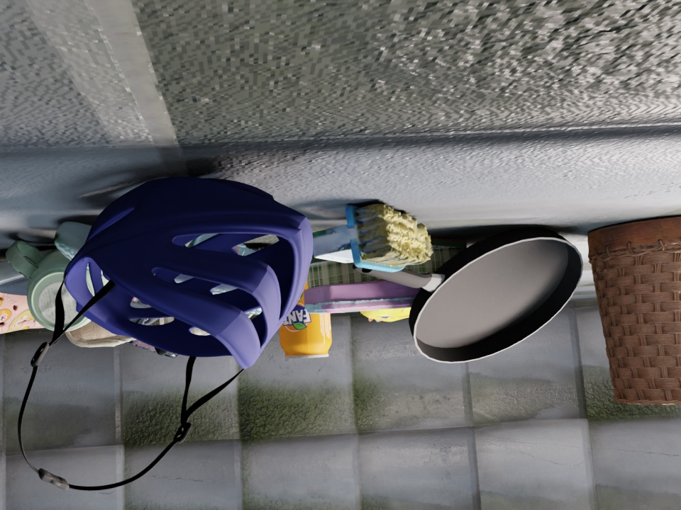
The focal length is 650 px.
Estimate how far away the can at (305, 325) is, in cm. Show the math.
Opposite edges: (303, 293), (303, 357)
Real span across the view ~ 9.8 cm
Apparent span = 357 - 293 = 64 px
Depth = focal length * real span / apparent span = 650 * 9.8 / 64 = 99.5 cm
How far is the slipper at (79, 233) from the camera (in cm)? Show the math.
Opposite edges: (56, 249), (235, 288)
Real span across the view ~ 17.6 cm
Apparent span = sqrt((235 - 56)**2 + (288 - 249)**2) = 183 px
Depth = focal length * real span / apparent span = 650 * 17.6 / 183 = 62.5 cm
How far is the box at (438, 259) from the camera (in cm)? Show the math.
Opposite edges: (308, 277), (463, 249)
Real span across the view ~ 21.2 cm
Apparent span = sqrt((463 - 308)**2 + (277 - 249)**2) = 158 px
Depth = focal length * real span / apparent span = 650 * 21.2 / 158 = 87.2 cm
